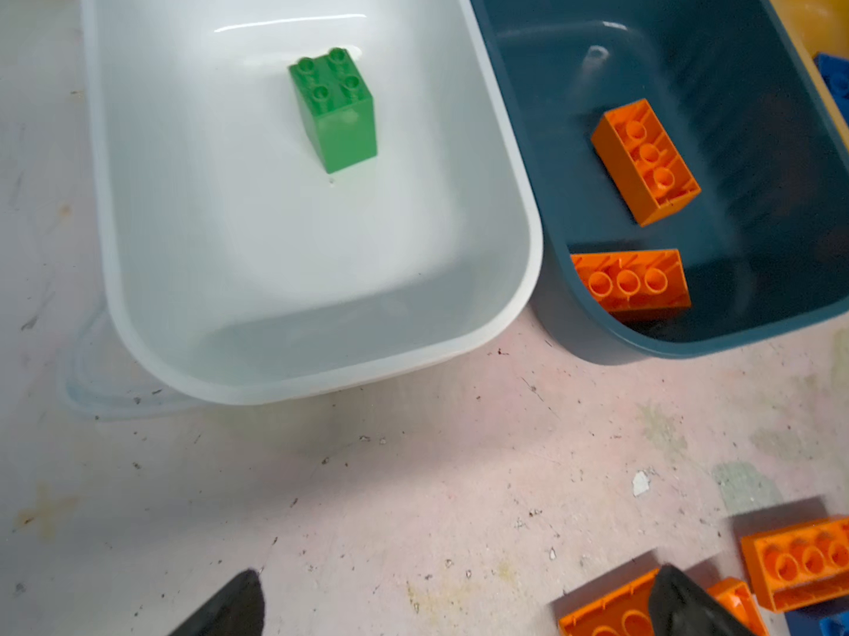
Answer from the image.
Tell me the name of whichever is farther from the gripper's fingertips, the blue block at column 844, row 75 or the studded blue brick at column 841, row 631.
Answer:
the blue block
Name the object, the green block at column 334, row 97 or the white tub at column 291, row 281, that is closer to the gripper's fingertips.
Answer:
the white tub
